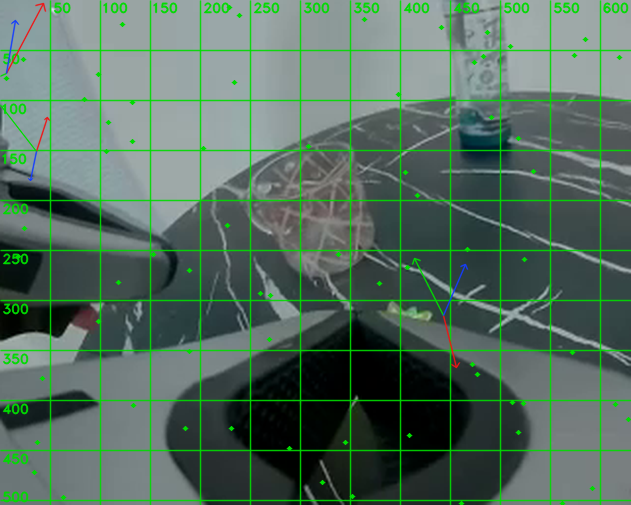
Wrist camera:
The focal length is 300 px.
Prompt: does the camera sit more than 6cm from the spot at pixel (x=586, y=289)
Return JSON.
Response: {"answer": true}

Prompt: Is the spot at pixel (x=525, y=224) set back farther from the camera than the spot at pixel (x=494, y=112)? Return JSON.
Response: {"answer": false}

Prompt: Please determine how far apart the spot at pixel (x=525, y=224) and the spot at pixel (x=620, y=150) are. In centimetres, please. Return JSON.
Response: {"answer_cm": 18.7}

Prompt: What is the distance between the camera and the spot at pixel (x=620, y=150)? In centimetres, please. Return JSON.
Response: {"answer_cm": 22.1}

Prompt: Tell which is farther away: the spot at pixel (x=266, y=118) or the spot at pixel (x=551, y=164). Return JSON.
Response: {"answer": "spot at pixel (x=266, y=118)"}

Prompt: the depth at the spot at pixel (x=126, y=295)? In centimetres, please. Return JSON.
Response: {"answer_cm": 12.7}

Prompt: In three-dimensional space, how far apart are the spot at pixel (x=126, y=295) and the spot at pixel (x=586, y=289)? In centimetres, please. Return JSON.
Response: {"answer_cm": 26.6}

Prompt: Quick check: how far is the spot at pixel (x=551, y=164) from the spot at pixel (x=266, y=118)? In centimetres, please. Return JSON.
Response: {"answer_cm": 72.4}

